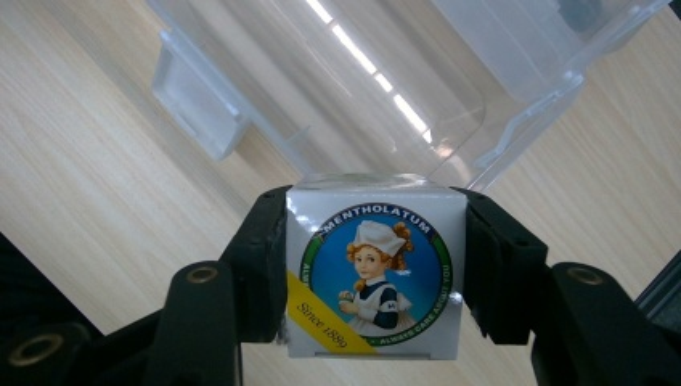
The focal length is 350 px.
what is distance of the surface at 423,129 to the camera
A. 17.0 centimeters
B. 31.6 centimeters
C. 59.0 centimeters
B
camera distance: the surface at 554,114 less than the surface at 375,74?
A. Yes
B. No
A
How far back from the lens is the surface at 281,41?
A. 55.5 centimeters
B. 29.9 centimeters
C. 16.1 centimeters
B
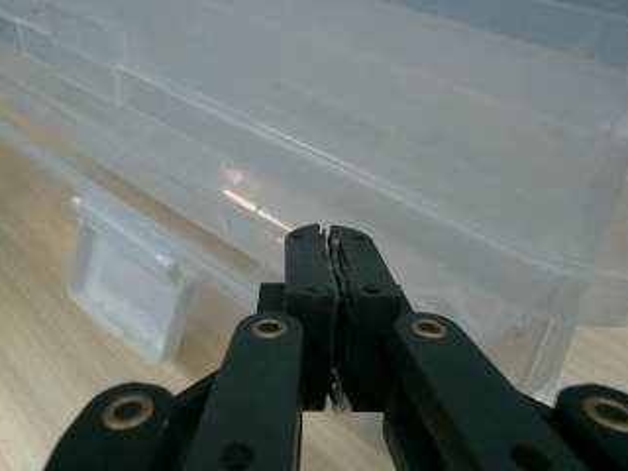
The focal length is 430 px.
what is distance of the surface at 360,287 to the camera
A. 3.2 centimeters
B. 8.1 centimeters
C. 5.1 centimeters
B
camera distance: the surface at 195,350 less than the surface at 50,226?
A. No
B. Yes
B
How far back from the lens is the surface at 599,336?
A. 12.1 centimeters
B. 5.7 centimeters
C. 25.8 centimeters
C
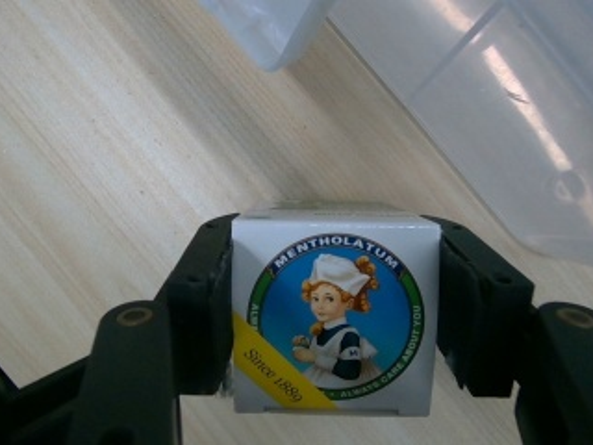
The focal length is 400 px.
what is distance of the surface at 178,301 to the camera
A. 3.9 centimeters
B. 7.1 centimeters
B
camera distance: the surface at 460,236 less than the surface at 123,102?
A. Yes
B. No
A
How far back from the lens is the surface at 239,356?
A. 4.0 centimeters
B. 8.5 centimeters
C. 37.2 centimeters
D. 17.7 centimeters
B
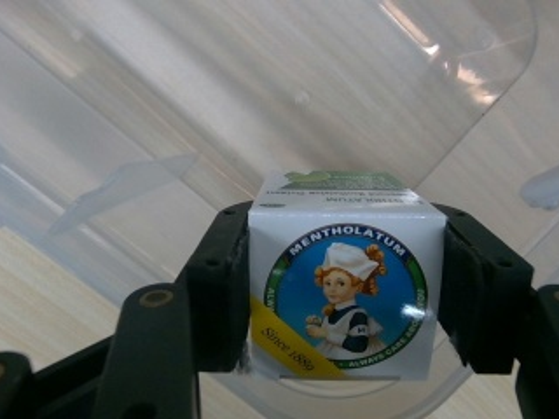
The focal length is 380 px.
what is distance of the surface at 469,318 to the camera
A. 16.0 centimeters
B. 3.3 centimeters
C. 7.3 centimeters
C
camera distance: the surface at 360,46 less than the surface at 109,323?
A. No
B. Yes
B
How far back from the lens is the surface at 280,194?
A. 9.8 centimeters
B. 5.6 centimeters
A
